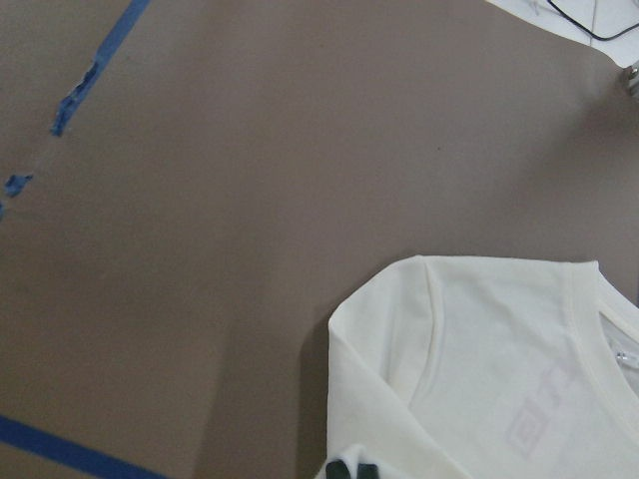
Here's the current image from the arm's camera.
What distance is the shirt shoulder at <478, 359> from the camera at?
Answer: 0.283 m
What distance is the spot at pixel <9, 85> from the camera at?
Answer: 0.268 m
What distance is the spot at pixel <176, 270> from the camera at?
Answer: 0.257 m
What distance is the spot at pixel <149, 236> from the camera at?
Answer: 0.260 m
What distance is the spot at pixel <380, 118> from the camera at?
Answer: 0.323 m
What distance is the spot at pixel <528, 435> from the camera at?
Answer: 0.274 m
